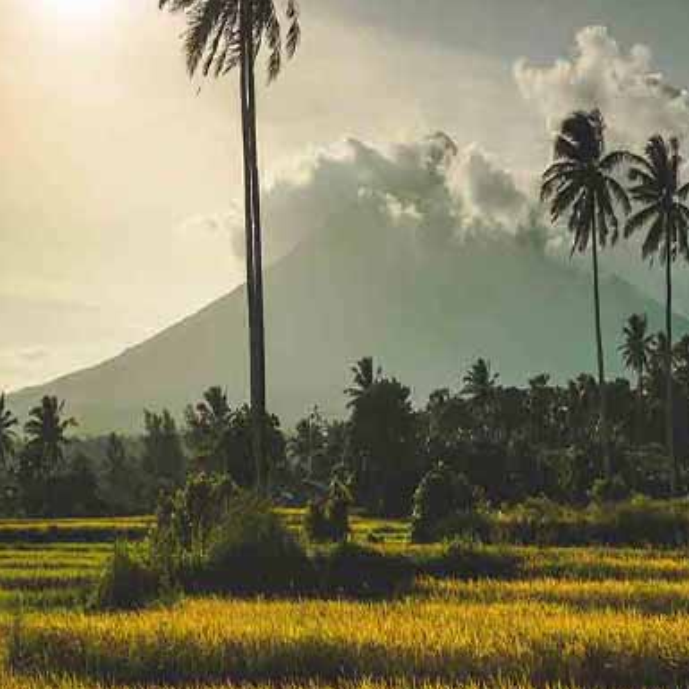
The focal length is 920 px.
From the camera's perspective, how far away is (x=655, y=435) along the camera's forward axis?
77.4m

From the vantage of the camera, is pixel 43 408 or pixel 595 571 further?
pixel 43 408

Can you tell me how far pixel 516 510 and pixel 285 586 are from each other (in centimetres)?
1277

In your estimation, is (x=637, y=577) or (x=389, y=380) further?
(x=389, y=380)

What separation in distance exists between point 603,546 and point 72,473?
53812 millimetres

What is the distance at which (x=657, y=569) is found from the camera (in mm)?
17989

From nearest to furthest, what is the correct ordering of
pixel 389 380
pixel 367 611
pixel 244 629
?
pixel 244 629 < pixel 367 611 < pixel 389 380

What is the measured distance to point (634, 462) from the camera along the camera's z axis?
59.3m

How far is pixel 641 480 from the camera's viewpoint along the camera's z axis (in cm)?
5204

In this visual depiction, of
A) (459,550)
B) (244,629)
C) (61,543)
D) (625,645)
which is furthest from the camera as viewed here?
(61,543)

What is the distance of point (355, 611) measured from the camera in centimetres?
1274

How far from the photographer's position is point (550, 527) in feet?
88.8

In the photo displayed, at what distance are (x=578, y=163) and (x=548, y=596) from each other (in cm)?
2725

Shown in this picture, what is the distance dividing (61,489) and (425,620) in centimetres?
6114

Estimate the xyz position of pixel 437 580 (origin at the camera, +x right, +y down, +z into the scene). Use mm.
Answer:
(1801, 4533, 17857)

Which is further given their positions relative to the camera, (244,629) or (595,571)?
(595,571)

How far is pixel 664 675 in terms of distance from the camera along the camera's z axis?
8.47 m

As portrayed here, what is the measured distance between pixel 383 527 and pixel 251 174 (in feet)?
87.2

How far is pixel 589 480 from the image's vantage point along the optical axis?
46948 millimetres

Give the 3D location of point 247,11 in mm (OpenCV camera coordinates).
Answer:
(-2138, -7393, 20406)

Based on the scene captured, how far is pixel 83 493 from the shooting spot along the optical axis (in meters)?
68.5

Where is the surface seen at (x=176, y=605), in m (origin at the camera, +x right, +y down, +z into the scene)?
(-2.56, 4.00, 14.56)

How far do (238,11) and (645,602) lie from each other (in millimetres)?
15317
